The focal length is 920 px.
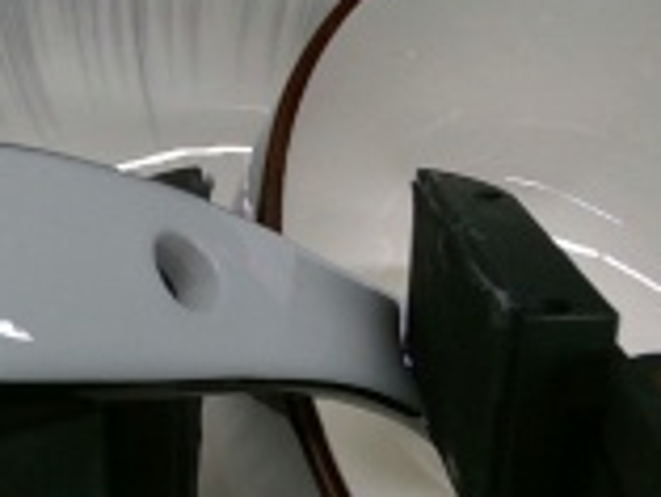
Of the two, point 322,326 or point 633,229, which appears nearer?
point 322,326

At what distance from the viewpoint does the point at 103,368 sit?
0.07 m

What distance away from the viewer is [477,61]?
13.6 centimetres

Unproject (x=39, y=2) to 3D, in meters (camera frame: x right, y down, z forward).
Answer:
(-0.049, -0.041, 0.149)

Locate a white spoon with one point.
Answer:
(56, 267)

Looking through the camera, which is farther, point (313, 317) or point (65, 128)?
point (65, 128)

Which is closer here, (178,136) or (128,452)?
(128,452)

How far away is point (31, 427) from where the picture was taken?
67 mm

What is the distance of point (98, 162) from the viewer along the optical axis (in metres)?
0.16

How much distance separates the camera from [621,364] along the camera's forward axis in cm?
7.7

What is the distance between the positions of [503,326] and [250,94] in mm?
109

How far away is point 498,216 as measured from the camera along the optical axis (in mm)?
91

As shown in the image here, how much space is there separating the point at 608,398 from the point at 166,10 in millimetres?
115

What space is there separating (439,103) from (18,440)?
89 millimetres

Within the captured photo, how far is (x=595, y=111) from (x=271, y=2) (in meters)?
0.06

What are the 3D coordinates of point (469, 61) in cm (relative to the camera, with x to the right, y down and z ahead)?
(2.0, -2.7, 13.5)

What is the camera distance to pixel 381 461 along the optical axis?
0.16 m

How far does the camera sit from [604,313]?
0.252 feet
